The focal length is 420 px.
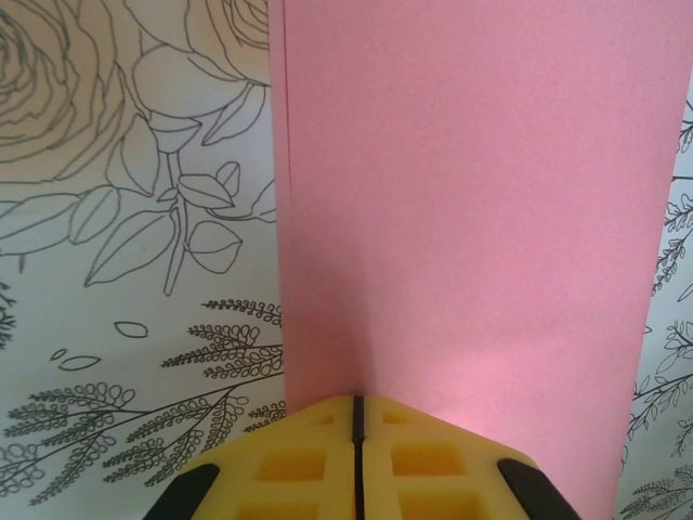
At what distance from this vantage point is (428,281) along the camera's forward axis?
9.0 centimetres

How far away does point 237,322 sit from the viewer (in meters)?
0.080

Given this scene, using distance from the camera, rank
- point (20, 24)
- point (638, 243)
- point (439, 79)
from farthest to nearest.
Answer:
point (638, 243), point (439, 79), point (20, 24)

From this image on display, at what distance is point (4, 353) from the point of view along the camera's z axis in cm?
6.9

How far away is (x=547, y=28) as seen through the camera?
8.4 cm

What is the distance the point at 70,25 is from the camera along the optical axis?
61mm

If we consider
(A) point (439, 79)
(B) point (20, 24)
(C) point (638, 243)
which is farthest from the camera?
(C) point (638, 243)

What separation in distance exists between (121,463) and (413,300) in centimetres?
6.5

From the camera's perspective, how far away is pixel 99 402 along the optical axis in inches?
2.99

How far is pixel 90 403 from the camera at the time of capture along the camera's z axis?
0.248 ft

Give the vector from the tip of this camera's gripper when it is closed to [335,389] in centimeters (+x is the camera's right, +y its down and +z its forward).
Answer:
(-0.5, -0.7, -0.4)

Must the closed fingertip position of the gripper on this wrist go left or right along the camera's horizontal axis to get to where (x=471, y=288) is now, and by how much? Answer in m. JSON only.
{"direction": "right", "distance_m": 0.025}

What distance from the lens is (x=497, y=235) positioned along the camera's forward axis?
92 mm

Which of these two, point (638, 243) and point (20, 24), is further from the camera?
point (638, 243)

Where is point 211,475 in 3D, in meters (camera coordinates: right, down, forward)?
(-0.020, 0.031, 0.060)

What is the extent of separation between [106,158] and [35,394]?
43 millimetres

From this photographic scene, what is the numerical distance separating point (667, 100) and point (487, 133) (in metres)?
0.050

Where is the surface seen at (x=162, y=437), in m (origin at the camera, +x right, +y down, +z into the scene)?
(-0.036, 0.034, 0.081)

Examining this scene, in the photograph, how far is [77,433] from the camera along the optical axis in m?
0.076

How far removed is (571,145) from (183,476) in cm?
9.8

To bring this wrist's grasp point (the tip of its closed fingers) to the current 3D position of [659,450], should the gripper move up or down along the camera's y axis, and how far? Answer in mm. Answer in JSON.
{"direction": "down", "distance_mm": 27}

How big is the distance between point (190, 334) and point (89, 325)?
0.65 inches

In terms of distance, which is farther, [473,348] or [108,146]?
[473,348]

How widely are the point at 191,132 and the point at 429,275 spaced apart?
0.175 feet

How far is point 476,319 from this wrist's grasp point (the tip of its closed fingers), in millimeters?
34

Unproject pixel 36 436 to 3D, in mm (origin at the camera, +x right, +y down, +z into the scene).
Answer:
(-56, 31, 74)

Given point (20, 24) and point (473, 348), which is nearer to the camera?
point (20, 24)
